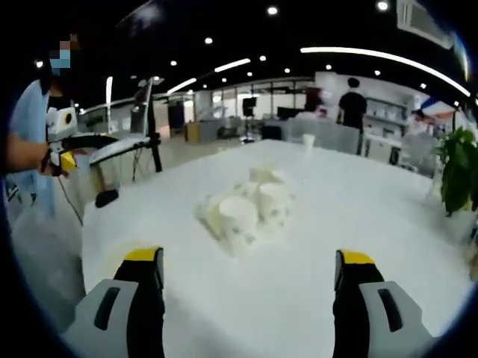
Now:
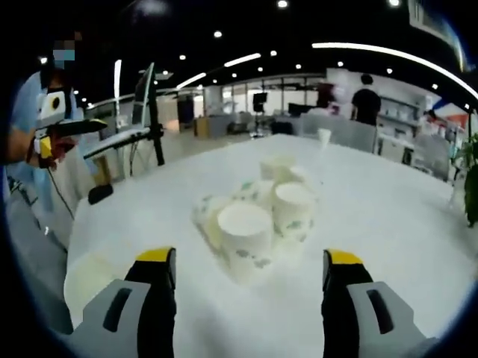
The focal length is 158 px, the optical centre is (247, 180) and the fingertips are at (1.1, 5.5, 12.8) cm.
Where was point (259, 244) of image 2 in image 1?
[250, 232]
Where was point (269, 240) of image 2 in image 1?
[256, 227]
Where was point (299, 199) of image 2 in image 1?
[278, 195]
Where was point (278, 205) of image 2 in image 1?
[262, 199]
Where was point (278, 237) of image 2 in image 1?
[262, 224]
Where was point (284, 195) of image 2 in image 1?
[266, 191]
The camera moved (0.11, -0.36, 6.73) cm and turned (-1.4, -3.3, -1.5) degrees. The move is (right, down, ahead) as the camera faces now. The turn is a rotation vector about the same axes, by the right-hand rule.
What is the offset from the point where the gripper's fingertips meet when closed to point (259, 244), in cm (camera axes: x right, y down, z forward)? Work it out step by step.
Same point in image 1: (250, 232)
Lens distortion: too large to triangulate
Estimated depth ≈ 14.0 cm
Right of the camera ≈ 1.2 cm
Down from the camera ≈ 6.0 cm
From the fingertips = (right, down, depth) − fingertips = (1.2, 6.0, 14.0) − (1.1, 5.5, 12.8) = (0.1, 0.5, 1.2) cm
Between the fingers? maybe
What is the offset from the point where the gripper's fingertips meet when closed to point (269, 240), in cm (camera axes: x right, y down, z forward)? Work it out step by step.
Same point in image 1: (256, 227)
Lens distortion: too large to triangulate
Estimated depth ≈ 15.0 cm
Right of the camera ≈ 2.3 cm
Down from the camera ≈ 6.0 cm
From the fingertips = (right, down, depth) − fingertips = (2.3, 6.0, 15.0) − (1.1, 5.5, 12.8) = (1.2, 0.5, 2.2) cm
Between the fingers? no
